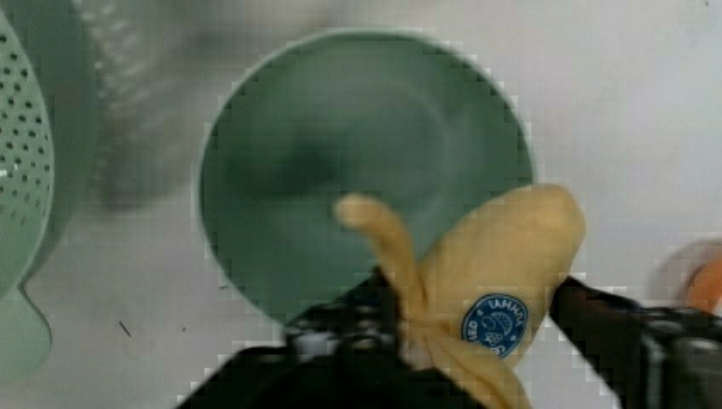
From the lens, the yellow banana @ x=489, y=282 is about 6 inches away.
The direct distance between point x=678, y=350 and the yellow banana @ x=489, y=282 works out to 2 inches.
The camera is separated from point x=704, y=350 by 4 inches.
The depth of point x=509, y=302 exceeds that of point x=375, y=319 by 1 inch.
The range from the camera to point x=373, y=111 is 10 inches.
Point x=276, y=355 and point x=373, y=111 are 7 inches apart.
